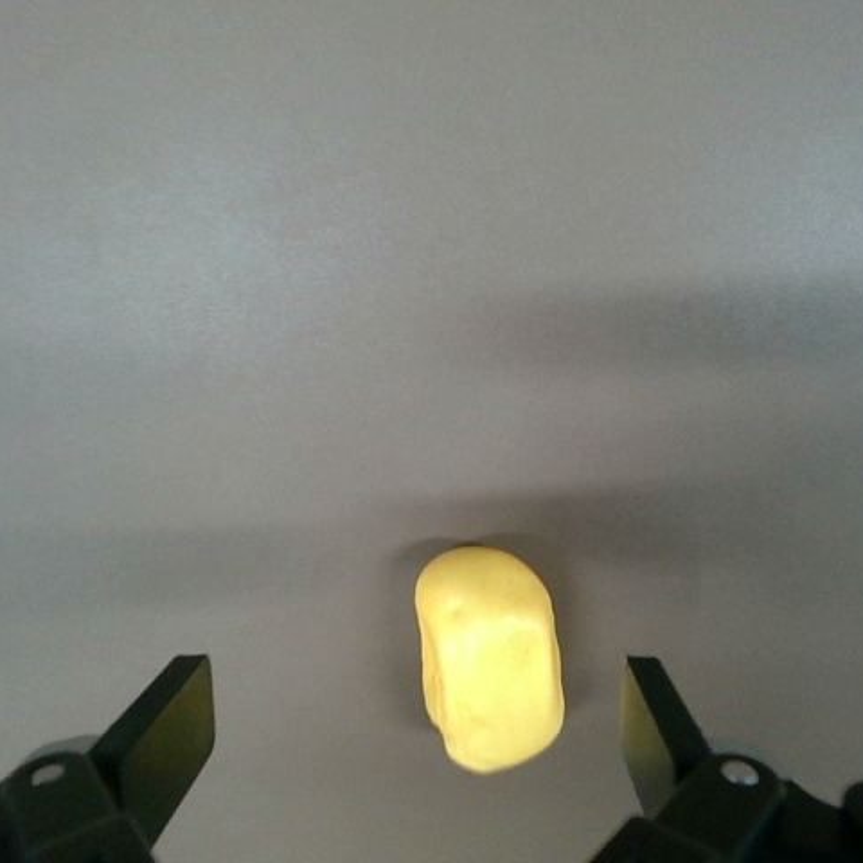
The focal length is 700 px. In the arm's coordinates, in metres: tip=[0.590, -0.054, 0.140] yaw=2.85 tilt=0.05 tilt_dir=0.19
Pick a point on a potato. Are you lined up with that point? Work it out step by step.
Potato: pixel (491, 660)
Going straight down, the gripper lands at: (441, 600)
Gap right in the picture ≈ 0.016 m
Gap up in the picture ≈ -0.018 m
Picture right, in the arm's axes = (cos(yaw), sin(yaw)) = (cos(2.85), sin(2.85)) = (-0.958, 0.287)
Picture up, in the arm's axes = (-sin(yaw), cos(yaw)) = (-0.287, -0.958)
Move = gap right × picture right + gap up × picture up = 0.016 × (-0.958, 0.287) + (-0.018) × (-0.287, -0.958) = (-0.010, 0.022) m
Goal = tip + move = (0.590, -0.054) + (-0.010, 0.022) = (0.580, -0.032) m
Length of the move = √((-0.010)² + 0.022²) = 0.024 m
Lined up (within 0.02 m)? 0.024 ≥ 0.02, so no
